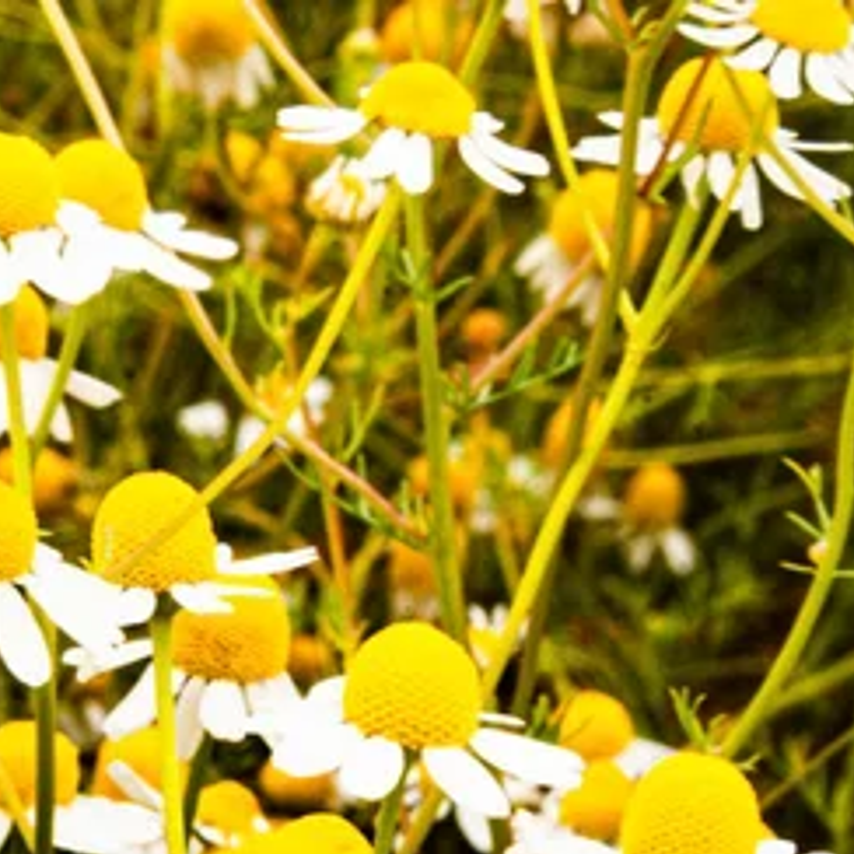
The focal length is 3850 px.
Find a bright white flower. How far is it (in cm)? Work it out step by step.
Position in the image: (418, 131)
Opposite edges: (285, 110), (547, 159)
Size in the image = sqrt((547 - 285)**2 + (159 - 110)**2) = 267 px
Real size ~ 1.9 cm
Distance = focal length * real size / size in the image = 3850 * 1.9 / 267 = 27.4 cm
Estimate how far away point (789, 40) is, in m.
0.283
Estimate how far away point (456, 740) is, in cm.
24.0
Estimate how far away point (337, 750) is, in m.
0.237
